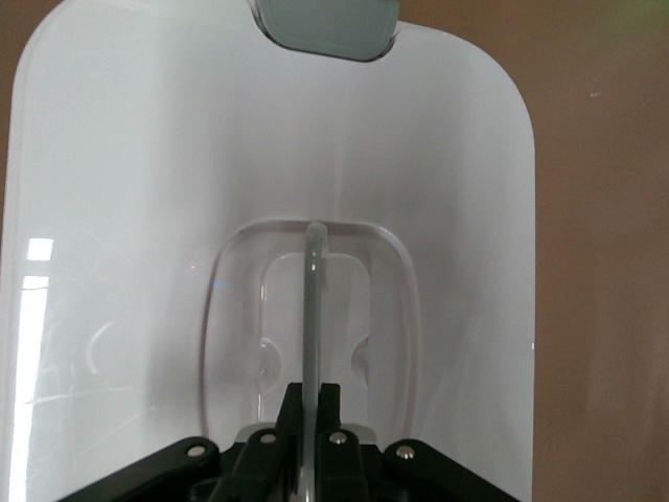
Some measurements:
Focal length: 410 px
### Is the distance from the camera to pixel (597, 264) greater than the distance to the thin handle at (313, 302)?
Yep.

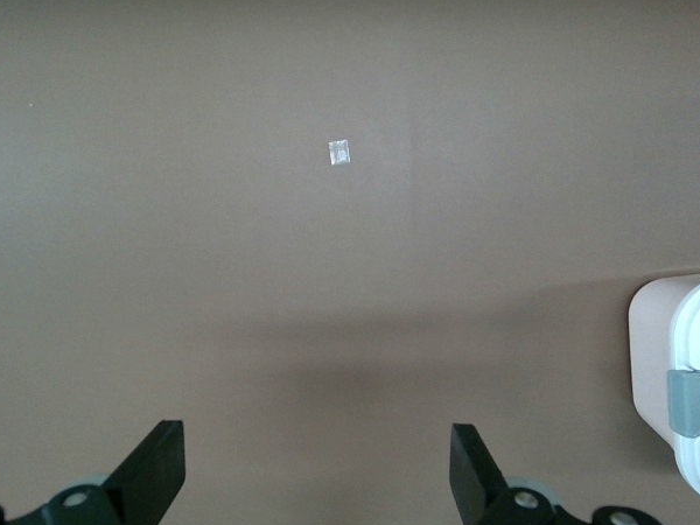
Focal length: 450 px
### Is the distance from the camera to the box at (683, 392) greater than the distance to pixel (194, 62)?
Nope.

